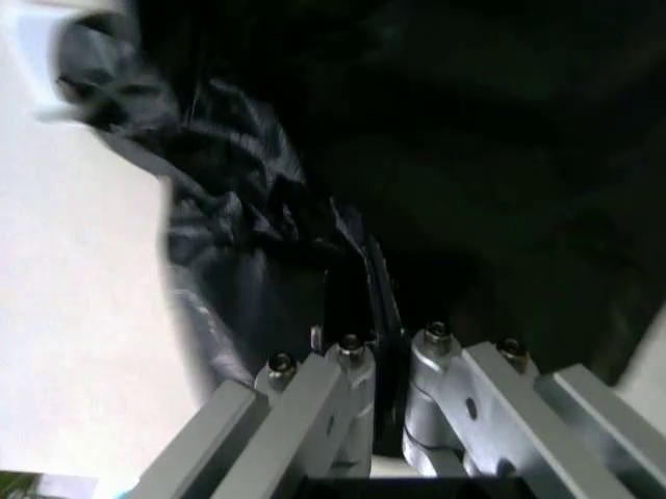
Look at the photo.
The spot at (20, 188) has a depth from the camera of 9 in.
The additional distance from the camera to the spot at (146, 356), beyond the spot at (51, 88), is 6 in.
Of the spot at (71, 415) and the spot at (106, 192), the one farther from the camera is the spot at (71, 415).
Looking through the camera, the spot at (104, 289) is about 12 in away.
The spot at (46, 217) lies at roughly 10 in from the camera.
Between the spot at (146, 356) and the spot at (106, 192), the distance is 6 in.
